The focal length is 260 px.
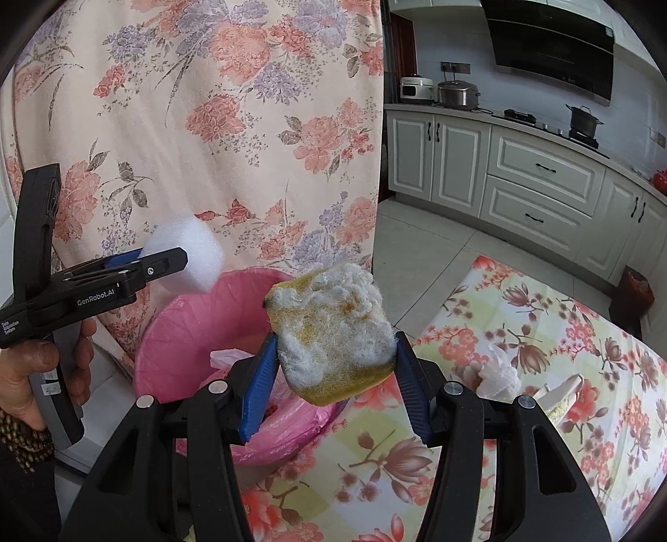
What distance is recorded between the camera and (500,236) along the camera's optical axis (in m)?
1.439

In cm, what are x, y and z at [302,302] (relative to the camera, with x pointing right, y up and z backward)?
(-1.5, -1.3, -12.2)

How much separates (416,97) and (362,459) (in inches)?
78.36

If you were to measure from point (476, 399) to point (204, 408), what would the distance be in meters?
0.081

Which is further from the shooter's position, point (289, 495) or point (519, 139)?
point (519, 139)

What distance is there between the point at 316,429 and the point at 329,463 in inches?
1.62

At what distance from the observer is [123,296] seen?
0.388 feet

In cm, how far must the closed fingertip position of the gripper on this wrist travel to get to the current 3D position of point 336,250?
47.3

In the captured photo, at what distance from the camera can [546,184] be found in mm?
1013

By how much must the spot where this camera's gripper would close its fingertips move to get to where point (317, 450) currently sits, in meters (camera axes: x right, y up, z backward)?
(-0.019, -0.143, -0.091)

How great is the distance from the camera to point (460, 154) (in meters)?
1.344

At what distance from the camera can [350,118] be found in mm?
450

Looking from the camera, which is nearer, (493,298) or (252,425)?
(252,425)

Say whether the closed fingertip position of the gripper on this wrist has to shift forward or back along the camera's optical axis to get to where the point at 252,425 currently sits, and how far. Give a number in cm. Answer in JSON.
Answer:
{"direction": "back", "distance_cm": 6.1}

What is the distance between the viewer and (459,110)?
124.9 cm

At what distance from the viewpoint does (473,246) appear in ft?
4.700

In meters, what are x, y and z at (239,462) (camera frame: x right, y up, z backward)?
(-0.090, -0.176, -0.183)

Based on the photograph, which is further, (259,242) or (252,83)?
(259,242)

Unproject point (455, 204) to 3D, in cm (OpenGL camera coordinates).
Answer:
(82.3, 48.9, -157.7)

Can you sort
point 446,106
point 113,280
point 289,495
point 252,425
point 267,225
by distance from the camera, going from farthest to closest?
point 446,106 > point 267,225 > point 289,495 > point 113,280 > point 252,425

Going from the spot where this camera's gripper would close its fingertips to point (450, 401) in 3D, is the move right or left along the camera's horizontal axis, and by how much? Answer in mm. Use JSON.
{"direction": "right", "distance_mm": 34}

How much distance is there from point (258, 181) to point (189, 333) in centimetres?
25.3

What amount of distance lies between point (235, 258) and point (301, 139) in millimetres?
239

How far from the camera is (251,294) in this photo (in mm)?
354

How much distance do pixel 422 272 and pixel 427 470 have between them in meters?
1.208

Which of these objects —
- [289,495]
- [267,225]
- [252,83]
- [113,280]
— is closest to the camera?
[113,280]

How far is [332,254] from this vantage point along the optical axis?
58.7 cm
